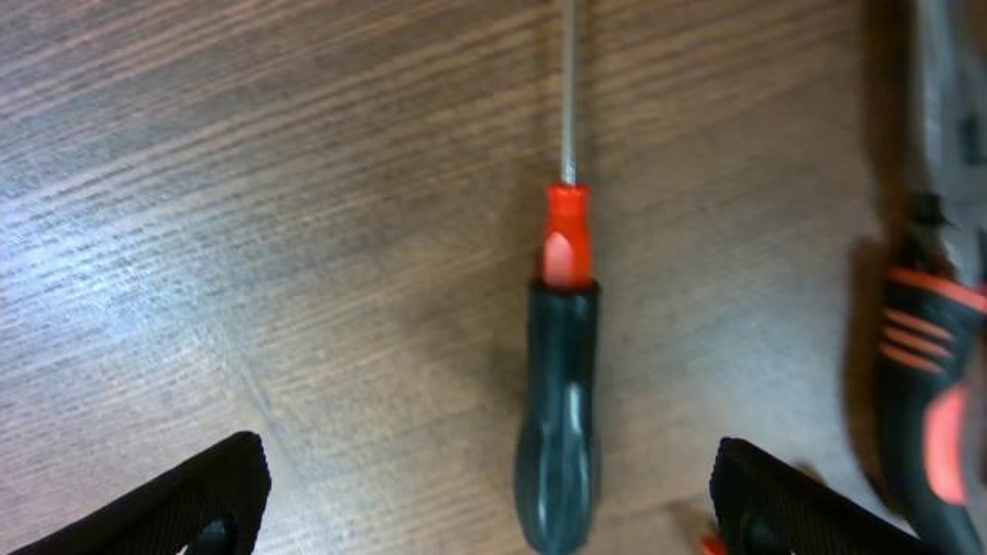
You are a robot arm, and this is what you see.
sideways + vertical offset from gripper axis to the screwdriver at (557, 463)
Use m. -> right 0.017 / down 0.025
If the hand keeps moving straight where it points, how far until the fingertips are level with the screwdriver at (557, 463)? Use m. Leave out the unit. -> 0.024
